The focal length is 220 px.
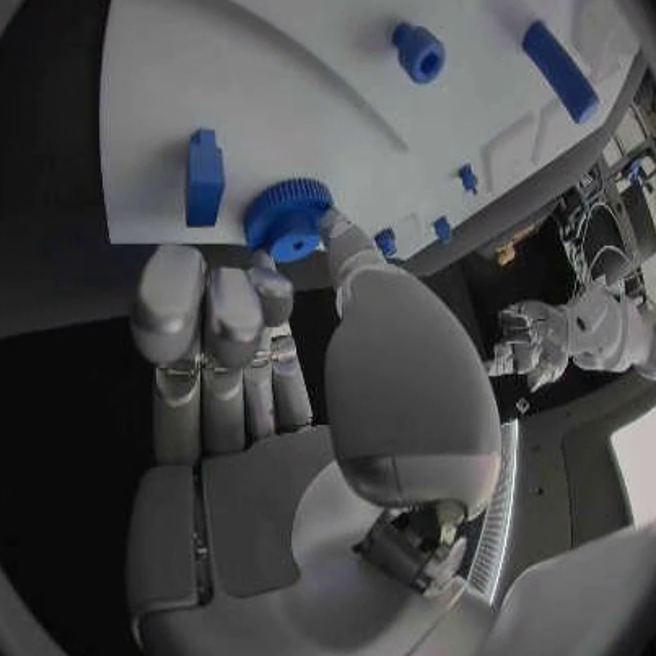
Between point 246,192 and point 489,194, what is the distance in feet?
0.96

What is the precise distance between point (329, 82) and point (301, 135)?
2.5 cm

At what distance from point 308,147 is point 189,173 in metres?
0.06

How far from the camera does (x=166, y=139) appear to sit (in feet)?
0.18

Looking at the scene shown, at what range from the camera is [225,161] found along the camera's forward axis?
8.0 centimetres

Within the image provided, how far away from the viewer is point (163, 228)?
0.318 feet

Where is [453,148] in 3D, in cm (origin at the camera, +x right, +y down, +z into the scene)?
(9.4, -10.1, 12.3)

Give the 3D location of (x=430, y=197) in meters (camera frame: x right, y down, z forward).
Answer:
(0.101, -0.098, 0.184)

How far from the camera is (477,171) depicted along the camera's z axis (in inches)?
6.38

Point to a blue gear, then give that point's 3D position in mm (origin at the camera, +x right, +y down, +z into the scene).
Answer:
(288,215), at (-23, -54, 122)

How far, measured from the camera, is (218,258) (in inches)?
6.20

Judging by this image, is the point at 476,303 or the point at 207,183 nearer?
the point at 207,183

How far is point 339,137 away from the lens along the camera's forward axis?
0.09m

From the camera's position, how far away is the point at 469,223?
0.33 metres

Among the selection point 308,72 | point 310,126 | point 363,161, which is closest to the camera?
point 308,72

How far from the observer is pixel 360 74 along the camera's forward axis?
5.9cm

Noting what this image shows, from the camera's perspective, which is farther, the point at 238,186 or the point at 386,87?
the point at 238,186

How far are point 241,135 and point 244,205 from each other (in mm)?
44
